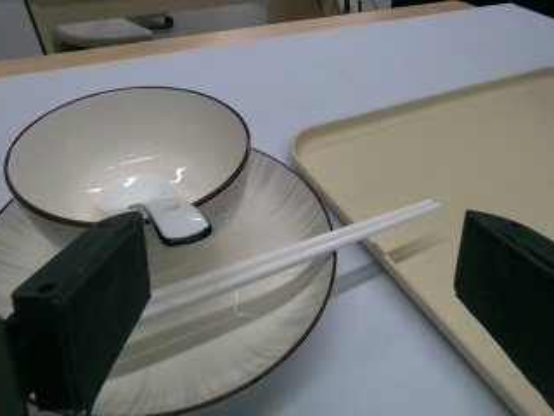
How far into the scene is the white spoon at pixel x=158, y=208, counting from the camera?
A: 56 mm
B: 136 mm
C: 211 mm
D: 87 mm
B
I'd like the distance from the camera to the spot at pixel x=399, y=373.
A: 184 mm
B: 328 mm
A
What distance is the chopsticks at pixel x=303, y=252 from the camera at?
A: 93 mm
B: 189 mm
B
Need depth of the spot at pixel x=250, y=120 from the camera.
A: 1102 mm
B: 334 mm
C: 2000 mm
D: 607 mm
B
